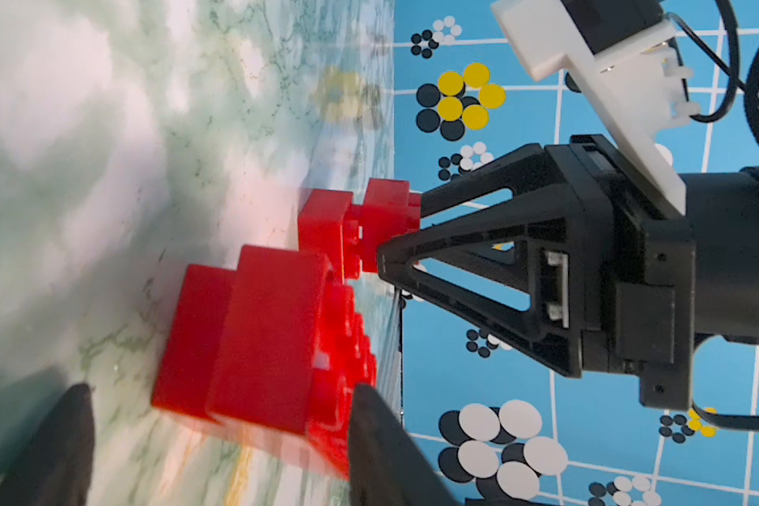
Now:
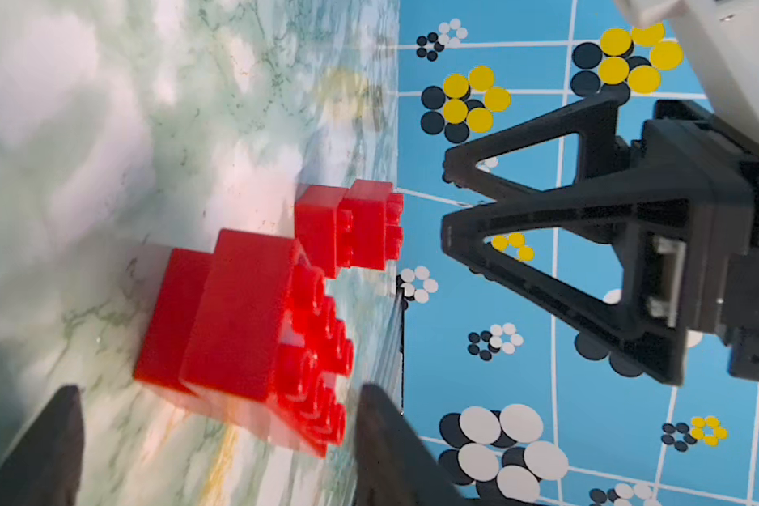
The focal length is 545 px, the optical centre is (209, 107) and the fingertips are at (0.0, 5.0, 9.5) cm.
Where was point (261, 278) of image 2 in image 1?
[282, 294]
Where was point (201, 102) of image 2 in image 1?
[213, 109]
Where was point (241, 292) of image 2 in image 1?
[261, 310]
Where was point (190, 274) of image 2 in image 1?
[208, 292]
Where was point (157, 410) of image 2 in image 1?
[175, 436]
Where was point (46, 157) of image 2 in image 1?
[61, 175]
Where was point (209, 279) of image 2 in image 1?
[232, 300]
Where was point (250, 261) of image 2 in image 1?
[272, 277]
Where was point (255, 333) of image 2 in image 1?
[276, 352]
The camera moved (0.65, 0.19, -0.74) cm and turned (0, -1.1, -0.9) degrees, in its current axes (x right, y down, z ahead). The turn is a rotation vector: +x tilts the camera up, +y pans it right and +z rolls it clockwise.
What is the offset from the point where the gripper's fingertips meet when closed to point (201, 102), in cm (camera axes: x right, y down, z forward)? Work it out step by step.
Same point in image 1: (213, 109)
Lens distortion: small
Corrected for the turn = (213, 109) rotated by (0, 1.1, 0.9) degrees = (223, 109)
Disparity in x = 223 - 201 = 22 px
Pixels from centre = 223 - 209 = 14 px
Depth = (focal length · move right - pixels from centre · move ahead) / disparity = (545 · 0.65 - 14 · (-0.74)) / 22 = (354.25 - (-10.36)) / 22 = 364.61 / 22 = 16.6 cm
Right of the camera = (x - centre x) · depth / focal length = (201 - 209) · 16.6 / 545 = -0.2 cm
Down from the camera = (y - centre y) · depth / focal length = (102 - 107) · 16.6 / 545 = -0.2 cm
From the fingertips = (right, down, depth) - fingertips = (-0.2, -0.2, 16.6) - (0.0, 5.0, 9.5) = (-0.2, -5.2, 7.1) cm
Would the fingertips close on that exact spot? no
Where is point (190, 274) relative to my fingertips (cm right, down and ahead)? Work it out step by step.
Same point in image 1: (208, 292)
Lens distortion: small
Corrected for the turn = (208, 292) rotated by (0, 1.1, 0.9) degrees = (216, 292)
Disparity in x = 216 - 190 = 26 px
Pixels from centre = 216 - 209 = 7 px
Depth = (focal length · move right - pixels from centre · move ahead) / disparity = (545 · 0.65 - 7 · (-0.74)) / 26 = (354.25 - (-5.18)) / 26 = 359.43 / 26 = 13.8 cm
Right of the camera ≈ -0.5 cm
Down from the camera ≈ 3.9 cm
From the fingertips = (right, down, depth) - fingertips = (-0.5, 3.9, 13.8) - (0.0, 5.0, 9.5) = (-0.5, -1.1, 4.3) cm
Would the fingertips close on that exact spot? no
